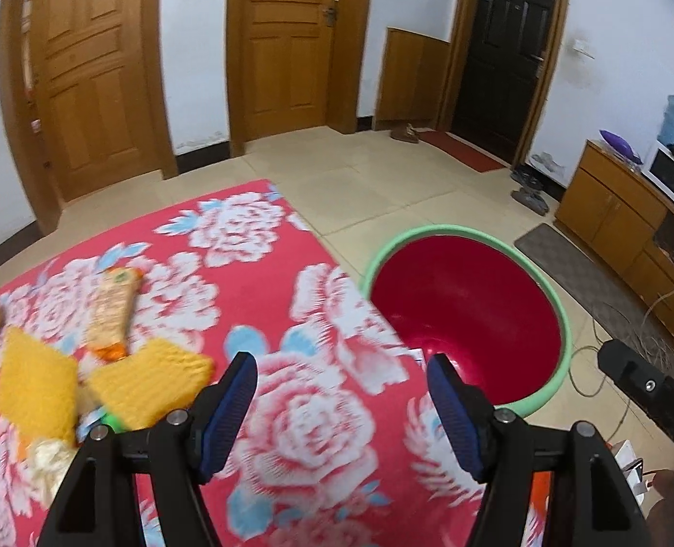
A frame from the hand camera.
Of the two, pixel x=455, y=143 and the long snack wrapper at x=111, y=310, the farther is pixel x=455, y=143.
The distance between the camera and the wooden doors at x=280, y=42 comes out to 1529 millimetres.
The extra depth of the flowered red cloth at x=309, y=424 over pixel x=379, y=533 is 52 millimetres.
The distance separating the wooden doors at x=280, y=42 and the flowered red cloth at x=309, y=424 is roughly 2166 millimetres.
